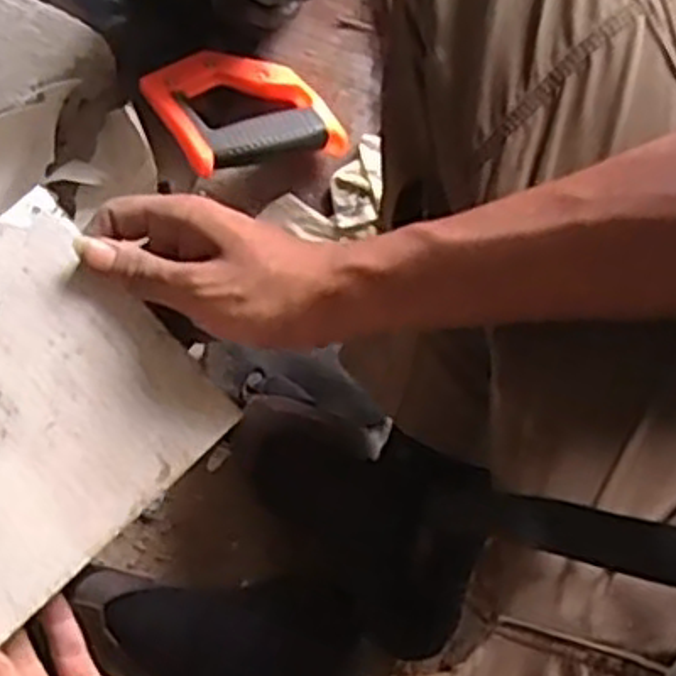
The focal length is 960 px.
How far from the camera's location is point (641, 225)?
1.395 ft

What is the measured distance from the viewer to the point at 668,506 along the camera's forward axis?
1.401 feet

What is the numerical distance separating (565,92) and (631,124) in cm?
3.6

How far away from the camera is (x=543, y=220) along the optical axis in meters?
0.436

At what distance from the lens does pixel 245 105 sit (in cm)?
77.2

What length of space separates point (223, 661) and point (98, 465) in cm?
24.1

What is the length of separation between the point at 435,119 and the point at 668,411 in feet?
0.649

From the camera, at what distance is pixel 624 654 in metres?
0.398

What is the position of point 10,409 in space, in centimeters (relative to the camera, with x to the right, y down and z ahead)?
(-15.3, 3.4, 43.5)

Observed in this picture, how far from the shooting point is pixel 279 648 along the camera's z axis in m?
0.640

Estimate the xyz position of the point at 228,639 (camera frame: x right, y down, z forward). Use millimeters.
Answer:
(-74, 201, 636)

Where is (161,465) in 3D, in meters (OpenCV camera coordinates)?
(-0.085, 0.061, 0.455)

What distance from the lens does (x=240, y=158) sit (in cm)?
72.8

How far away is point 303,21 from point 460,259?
436 mm

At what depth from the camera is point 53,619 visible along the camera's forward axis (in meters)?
0.449

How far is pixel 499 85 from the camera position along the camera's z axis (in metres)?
0.510

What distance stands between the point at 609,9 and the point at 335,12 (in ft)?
1.155
